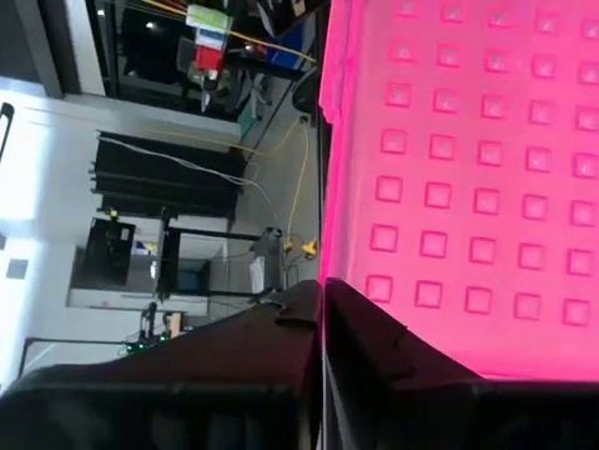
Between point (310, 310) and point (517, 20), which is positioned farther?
point (517, 20)

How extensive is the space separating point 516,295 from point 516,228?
0.022 meters

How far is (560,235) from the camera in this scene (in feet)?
0.420

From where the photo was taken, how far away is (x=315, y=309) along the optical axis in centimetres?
8.3

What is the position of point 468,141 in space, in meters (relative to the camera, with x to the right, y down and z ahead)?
(0.055, -0.027, 0.135)

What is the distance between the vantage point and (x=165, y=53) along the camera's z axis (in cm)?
437.2

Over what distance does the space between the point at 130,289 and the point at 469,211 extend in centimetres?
346.8

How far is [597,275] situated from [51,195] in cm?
450.8

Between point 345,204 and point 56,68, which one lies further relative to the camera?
point 56,68

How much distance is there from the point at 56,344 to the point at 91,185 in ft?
5.120

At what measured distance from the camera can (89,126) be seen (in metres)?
4.180

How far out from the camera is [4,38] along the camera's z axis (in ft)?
11.673

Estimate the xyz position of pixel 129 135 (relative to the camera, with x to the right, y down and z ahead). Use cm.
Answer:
(-191.2, -100.0, 445.2)

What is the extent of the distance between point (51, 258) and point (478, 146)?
14.213 ft

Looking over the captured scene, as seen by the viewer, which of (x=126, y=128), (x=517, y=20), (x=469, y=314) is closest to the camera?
(x=469, y=314)

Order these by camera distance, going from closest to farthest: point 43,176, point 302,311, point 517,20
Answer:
point 302,311, point 517,20, point 43,176

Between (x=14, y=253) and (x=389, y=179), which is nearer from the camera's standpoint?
(x=389, y=179)

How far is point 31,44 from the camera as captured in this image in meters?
3.669

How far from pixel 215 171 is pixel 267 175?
96.8 cm

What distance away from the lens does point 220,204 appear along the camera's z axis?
4640 millimetres

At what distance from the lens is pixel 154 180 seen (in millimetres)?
4365

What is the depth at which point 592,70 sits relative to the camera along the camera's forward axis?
139 millimetres

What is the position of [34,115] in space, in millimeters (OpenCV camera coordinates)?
(-2697, -1110, 3980)
